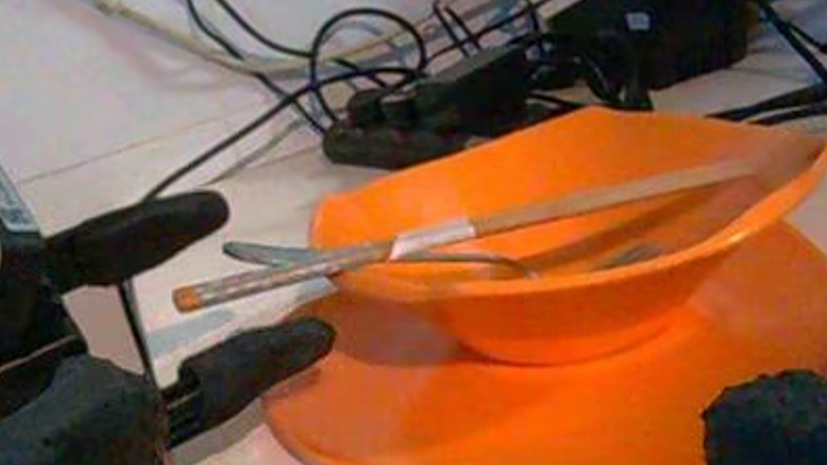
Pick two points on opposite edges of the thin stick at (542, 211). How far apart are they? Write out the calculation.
Actual size ~ 21.7 cm
Edges: (174, 301), (750, 161)
Size in pixels = sqrt((750 - 174)**2 + (301 - 161)**2) = 593 px
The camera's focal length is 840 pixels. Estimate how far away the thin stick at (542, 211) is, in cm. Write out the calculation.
Depth = focal length * actual size / size in pixels = 840 * 21.7 / 593 = 30.7 cm
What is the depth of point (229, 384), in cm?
26.0
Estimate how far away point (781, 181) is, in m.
0.29
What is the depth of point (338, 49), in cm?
75.9
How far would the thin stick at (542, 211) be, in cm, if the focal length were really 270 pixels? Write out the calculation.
Depth = focal length * actual size / size in pixels = 270 * 21.7 / 593 = 9.9 cm
